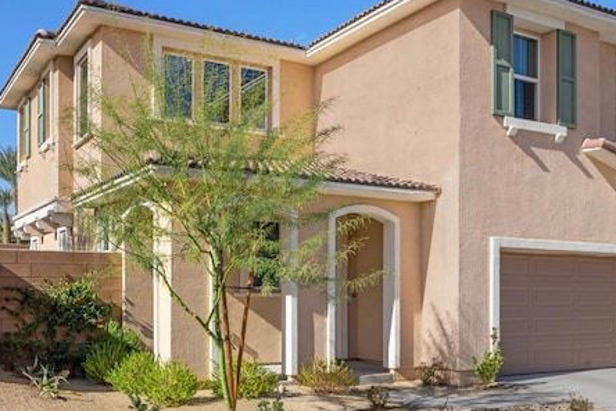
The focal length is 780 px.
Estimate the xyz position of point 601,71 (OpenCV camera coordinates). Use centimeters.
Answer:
(620, -283, 1614)

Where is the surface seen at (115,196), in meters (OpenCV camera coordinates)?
(-2.42, -0.12, 9.98)

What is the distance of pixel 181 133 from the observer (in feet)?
30.6

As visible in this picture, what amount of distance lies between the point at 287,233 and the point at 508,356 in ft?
16.5

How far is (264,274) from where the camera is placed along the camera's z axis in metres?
10.2

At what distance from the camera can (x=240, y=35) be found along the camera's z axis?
16.4m

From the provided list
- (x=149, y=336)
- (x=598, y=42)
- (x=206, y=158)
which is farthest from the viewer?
(x=598, y=42)

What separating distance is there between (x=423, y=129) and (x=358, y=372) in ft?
14.9

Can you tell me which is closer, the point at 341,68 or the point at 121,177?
the point at 121,177

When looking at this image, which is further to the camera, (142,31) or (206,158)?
(142,31)

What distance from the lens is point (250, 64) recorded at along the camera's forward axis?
17062 mm

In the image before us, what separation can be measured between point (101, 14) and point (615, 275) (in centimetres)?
1148

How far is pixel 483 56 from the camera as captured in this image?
1369cm

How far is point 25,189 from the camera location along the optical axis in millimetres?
20859

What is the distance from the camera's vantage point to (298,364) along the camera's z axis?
12.7 meters

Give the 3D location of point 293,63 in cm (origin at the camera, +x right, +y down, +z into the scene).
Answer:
(-33, -325, 1776)

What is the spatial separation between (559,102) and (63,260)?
369 inches

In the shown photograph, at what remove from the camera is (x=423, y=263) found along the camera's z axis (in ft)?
46.3

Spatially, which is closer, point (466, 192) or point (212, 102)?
point (212, 102)

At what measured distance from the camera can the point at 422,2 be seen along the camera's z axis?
14.1 meters

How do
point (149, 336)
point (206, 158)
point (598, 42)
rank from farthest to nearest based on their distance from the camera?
point (598, 42), point (149, 336), point (206, 158)

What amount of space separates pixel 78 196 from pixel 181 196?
7.42ft

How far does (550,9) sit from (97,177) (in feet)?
29.5
